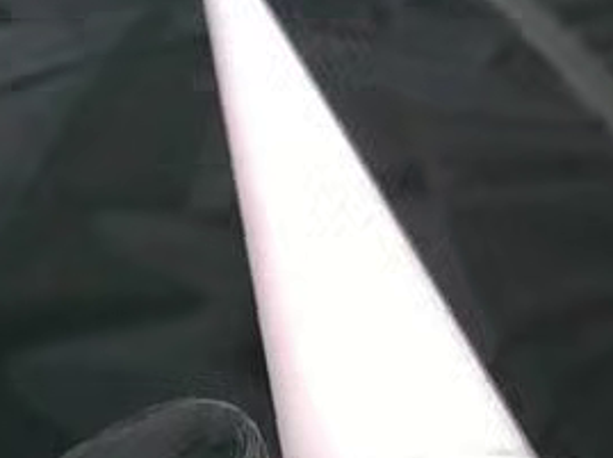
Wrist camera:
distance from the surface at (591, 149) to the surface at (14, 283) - 15.1 cm.
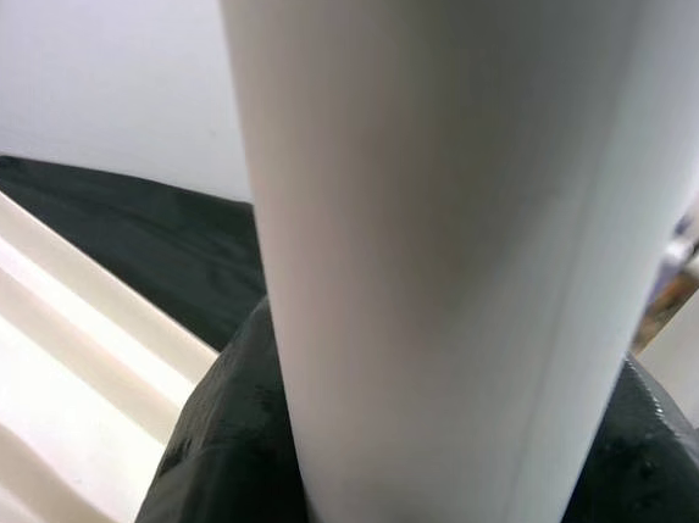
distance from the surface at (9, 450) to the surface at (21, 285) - 12.8 cm.
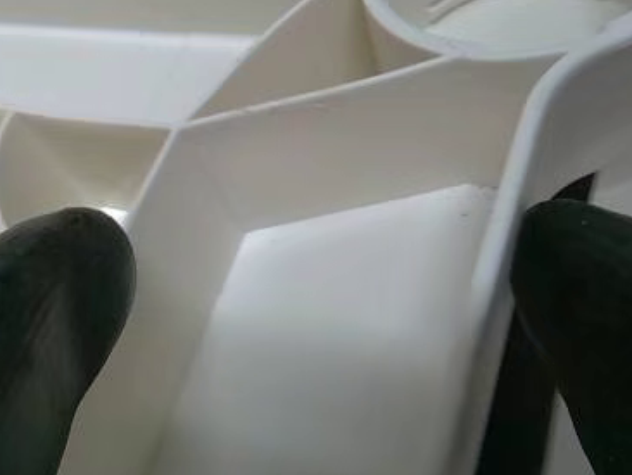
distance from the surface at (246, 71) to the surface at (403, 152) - 3.5 cm.
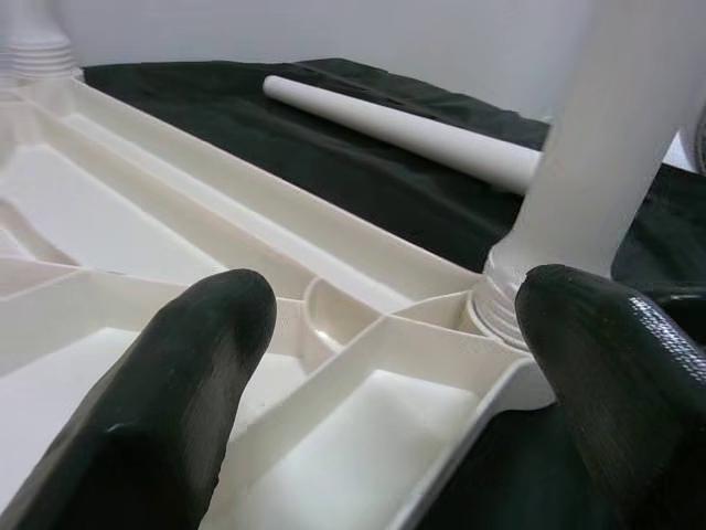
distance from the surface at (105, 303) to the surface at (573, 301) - 18.4 cm.
